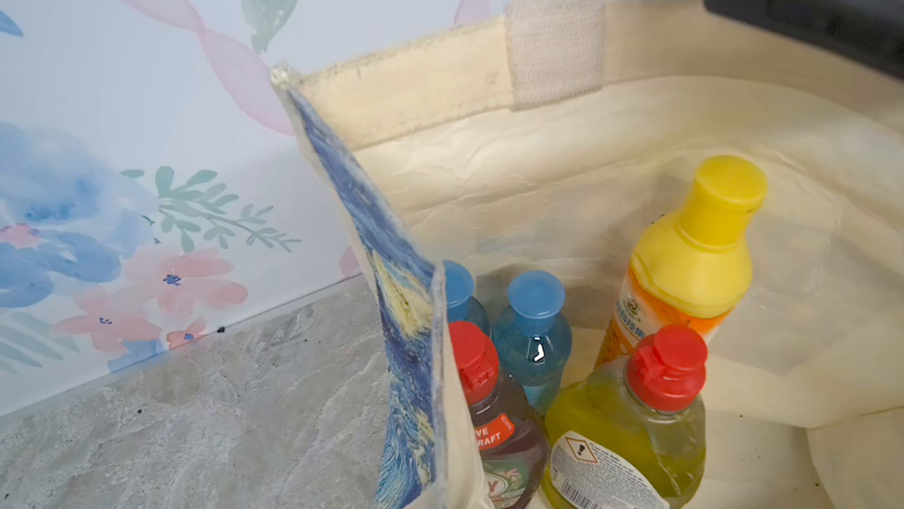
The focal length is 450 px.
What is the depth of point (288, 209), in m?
0.410
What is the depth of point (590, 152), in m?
0.194
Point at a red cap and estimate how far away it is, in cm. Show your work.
Position in the image: (666, 361)
Opposite edges: (644, 402), (695, 332)
Apparent size = √((695 − 644)² + (402 − 332)²) = 87 px
True size ≈ 3.5 cm
Depth = focal length × true size / apparent size = 450 × 3.5 / 87 = 18.1 cm
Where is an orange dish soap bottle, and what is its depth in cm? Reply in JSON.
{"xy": [688, 275], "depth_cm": 20.4}
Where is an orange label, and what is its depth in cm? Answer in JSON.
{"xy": [494, 433], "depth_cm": 20.9}
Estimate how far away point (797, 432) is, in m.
0.356
